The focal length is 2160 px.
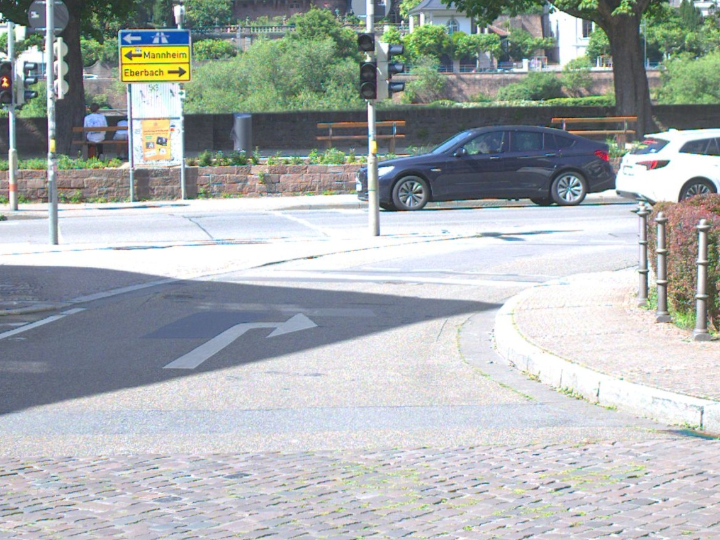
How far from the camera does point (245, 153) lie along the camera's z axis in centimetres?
4673

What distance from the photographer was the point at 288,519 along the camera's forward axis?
9.14 meters

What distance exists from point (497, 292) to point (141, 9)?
31438mm

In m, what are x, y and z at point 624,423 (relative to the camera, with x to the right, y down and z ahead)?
(1.53, 0.88, 12.51)

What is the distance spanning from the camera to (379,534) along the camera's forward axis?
8896 mm

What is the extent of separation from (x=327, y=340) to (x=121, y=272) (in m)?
7.28

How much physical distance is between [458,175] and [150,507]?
102ft

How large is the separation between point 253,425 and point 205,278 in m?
12.2

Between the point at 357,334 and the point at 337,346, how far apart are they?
1.08 meters

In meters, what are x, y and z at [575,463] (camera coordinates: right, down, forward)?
(1.07, 0.95, 10.73)

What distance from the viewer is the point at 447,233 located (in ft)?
105

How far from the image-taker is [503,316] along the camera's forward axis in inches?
804

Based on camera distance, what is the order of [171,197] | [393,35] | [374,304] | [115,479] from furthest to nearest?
1. [171,197]
2. [393,35]
3. [374,304]
4. [115,479]

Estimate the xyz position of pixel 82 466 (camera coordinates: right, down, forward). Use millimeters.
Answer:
(-1434, 1003, 11108)

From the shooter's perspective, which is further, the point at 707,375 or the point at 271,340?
the point at 271,340

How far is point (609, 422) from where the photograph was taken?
12.5m

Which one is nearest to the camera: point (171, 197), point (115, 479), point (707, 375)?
point (115, 479)

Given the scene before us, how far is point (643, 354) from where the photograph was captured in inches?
584

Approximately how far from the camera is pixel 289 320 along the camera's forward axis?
19846 mm

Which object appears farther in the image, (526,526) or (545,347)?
(545,347)

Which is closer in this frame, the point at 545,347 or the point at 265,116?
the point at 545,347

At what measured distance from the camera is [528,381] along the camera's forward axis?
14.8 metres

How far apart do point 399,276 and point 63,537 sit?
16.5 meters
